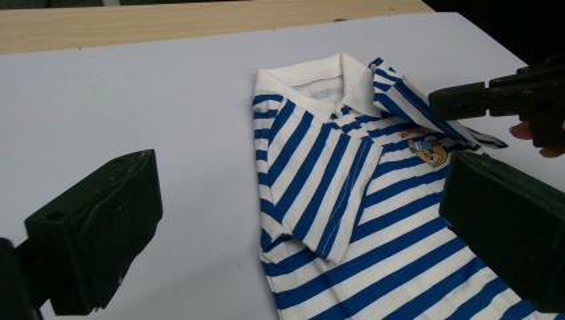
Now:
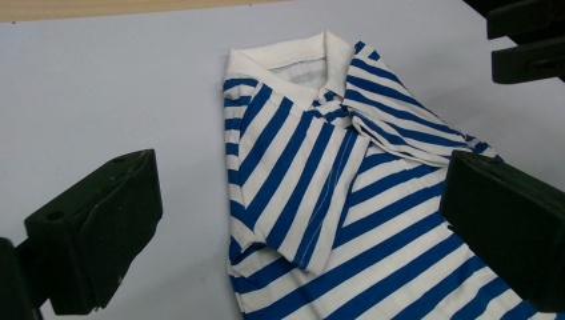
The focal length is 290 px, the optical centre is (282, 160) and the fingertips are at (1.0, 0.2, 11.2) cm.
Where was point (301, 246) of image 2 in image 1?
[323, 238]
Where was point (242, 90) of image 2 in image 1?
[270, 105]
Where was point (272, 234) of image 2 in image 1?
[297, 227]
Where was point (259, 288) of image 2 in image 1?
[286, 273]
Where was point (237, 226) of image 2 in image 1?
[267, 219]
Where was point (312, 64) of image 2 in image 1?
[330, 82]
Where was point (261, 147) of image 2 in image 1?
[287, 154]
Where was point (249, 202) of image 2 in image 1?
[277, 200]
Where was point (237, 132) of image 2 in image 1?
[266, 141]
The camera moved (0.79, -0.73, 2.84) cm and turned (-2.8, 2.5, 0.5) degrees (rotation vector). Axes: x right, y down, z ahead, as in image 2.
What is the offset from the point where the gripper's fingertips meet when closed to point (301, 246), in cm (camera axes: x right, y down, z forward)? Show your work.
Same point in image 1: (323, 238)
Lens distortion: small
Corrected for the turn = (323, 238) rotated by (2.8, -2.5, -0.5) degrees = (310, 222)
Shift in y = 222 - 246 = -24 px
Pixels from centre = 222 - 160 = 62 px
Depth = (focal length × move down - pixels from centre × move ahead) / shift = (290 × (-0.73) - 62 × 2.84) / (-24) = (-211.7 - 176.08) / (-24) = -387.78 / (-24) = 16.2 cm
Right of the camera = (x - centre x) × depth / focal length = (301 - 282) × 16.2 / 290 = 1.1 cm
Down from the camera = (y - centre y) × depth / focal length = (246 - 160) × 16.2 / 290 = 4.8 cm
Offset = (right, down, depth) - fingertips = (1.1, 4.8, 16.2) - (1.0, 0.2, 11.2) = (0.1, 4.6, 5.0) cm
Between the fingers? no
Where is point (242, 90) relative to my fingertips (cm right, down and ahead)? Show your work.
Same point in image 1: (270, 105)
Lens distortion: small
Corrected for the turn = (270, 105) rotated by (2.8, -2.5, -0.5) degrees = (257, 90)
Shift in x = 257 - 242 = 15 px
Pixels from centre = 257 - 282 = -25 px
Depth = (focal length × move right - pixels from centre × move ahead) / shift = (290 × 0.79 - (-25) × 2.84) / 15 = (229.1 - (-71)) / 15 = 300.1 / 15 = 20.0 cm
Right of the camera = (x - centre x) × depth / focal length = (242 - 282) × 20.0 / 290 = -2.8 cm
Down from the camera = (y - centre y) × depth / focal length = (90 - 160) × 20.0 / 290 = -4.8 cm
Offset = (right, down, depth) - fingertips = (-2.8, -4.8, 20.0) - (1.0, 0.2, 11.2) = (-3.8, -5.0, 8.8) cm
Between the fingers? no
